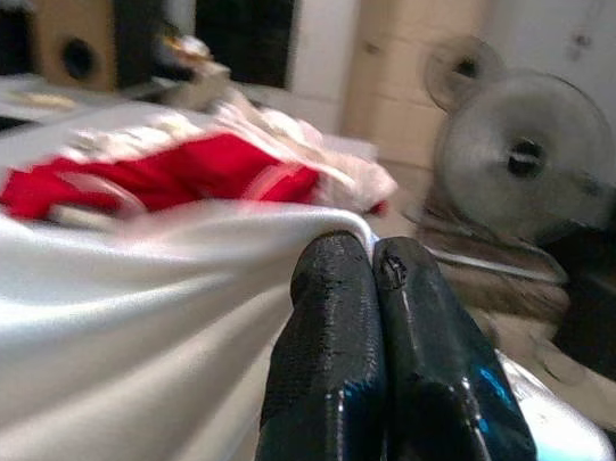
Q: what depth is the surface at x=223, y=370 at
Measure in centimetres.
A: 10.6 cm
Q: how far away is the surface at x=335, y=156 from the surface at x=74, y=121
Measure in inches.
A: 22.2 in
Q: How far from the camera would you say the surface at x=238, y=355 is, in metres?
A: 0.108 m
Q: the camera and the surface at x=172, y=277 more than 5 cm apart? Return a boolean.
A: True
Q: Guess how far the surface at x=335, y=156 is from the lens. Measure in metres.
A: 0.734 m
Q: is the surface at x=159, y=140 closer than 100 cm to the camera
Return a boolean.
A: True
